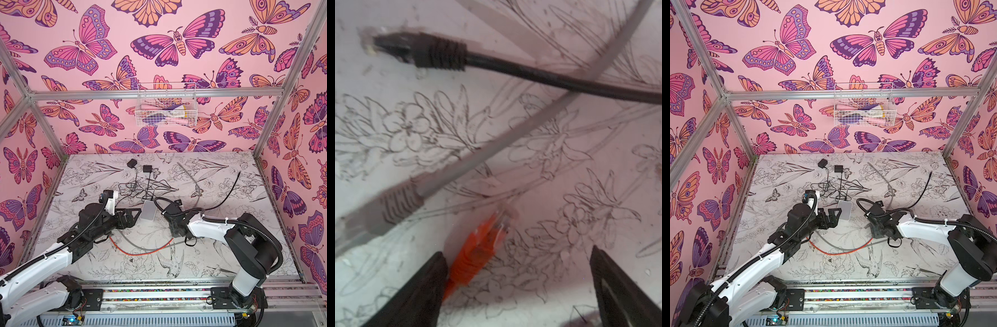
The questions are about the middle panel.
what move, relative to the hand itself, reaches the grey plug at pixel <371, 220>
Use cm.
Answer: Left by 6.9 cm / up by 2.0 cm / forward by 0.6 cm
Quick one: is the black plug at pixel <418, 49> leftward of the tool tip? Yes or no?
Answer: Yes
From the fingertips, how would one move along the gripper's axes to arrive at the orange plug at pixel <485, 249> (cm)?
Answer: Left by 1.6 cm / up by 0.4 cm / forward by 0.3 cm
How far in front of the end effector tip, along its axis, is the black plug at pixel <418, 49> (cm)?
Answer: Approx. 3.2 cm
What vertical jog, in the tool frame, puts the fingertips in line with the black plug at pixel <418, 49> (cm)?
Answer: Up by 8.8 cm
